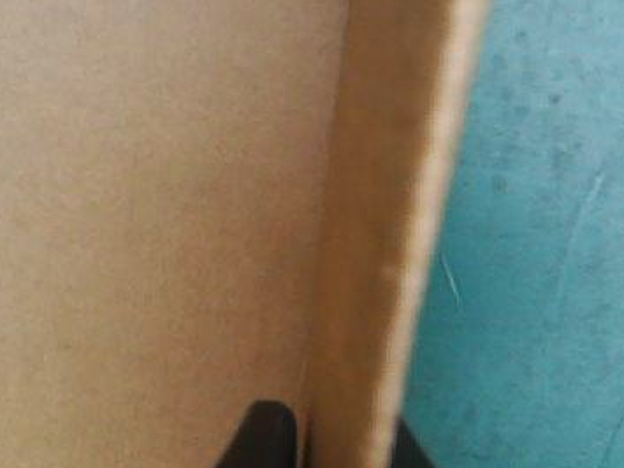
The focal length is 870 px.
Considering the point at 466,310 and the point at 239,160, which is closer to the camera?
the point at 239,160

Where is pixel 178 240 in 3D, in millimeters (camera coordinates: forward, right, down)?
(159, -25, 1)

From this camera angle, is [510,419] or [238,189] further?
[510,419]

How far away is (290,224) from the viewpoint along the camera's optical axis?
0.16m

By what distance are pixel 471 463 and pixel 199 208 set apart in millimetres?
84

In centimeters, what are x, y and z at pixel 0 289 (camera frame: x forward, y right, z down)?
(16.3, -5.8, 1.0)

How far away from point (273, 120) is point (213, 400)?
54 millimetres

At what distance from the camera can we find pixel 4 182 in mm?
158

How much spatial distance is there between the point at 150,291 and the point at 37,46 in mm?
48

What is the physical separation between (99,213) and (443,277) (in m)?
0.07

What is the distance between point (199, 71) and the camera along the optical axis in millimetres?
153

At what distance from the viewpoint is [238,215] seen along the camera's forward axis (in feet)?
0.52

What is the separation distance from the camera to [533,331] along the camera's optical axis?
0.18 m

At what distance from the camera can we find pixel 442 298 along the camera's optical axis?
0.18 m

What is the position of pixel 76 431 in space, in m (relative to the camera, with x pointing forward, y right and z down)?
(0.168, -0.046, 0.038)

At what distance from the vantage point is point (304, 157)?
0.509ft

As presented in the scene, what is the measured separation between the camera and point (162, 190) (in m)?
0.16

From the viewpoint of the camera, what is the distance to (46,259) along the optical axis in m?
0.16

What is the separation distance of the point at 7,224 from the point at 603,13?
4.73 inches

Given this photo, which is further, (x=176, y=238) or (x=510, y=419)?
(x=510, y=419)

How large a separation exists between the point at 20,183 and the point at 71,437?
0.05 m
